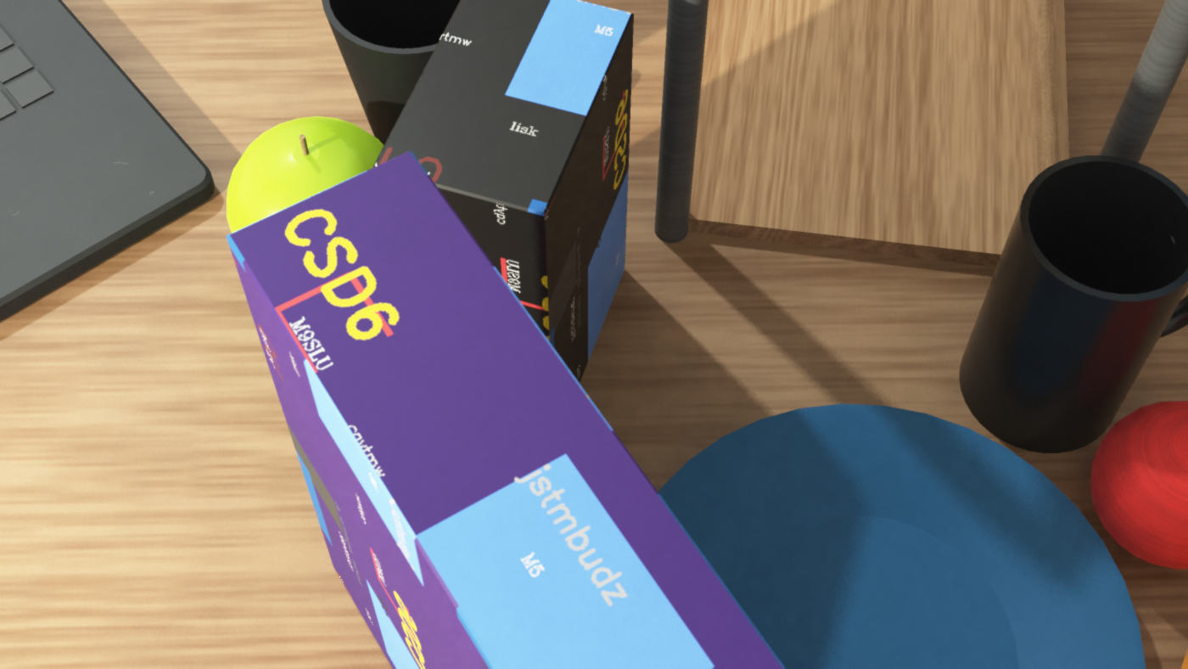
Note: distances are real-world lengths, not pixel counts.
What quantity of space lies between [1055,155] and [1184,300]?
10.6 centimetres

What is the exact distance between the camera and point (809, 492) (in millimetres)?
609

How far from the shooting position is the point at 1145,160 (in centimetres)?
71.2

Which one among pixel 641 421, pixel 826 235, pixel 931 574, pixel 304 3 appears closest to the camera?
pixel 931 574

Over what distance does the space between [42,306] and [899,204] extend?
14.71 inches

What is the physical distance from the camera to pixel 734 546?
1.962 ft

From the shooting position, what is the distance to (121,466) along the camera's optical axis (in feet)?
2.05

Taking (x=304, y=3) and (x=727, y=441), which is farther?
(x=304, y=3)

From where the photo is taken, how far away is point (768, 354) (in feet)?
2.15

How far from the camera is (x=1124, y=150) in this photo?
59.6 centimetres

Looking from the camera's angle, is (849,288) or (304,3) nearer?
(849,288)

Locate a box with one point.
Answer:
(534, 151)

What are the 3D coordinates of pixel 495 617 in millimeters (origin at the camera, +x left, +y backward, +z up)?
(23, -361, -66)

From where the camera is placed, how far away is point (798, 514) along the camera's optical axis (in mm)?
607

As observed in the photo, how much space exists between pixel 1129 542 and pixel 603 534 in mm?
287

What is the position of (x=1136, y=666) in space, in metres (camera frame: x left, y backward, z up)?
(-0.195, -0.560, -0.119)

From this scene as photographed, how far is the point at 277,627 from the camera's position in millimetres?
587

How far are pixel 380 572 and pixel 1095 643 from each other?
271 mm
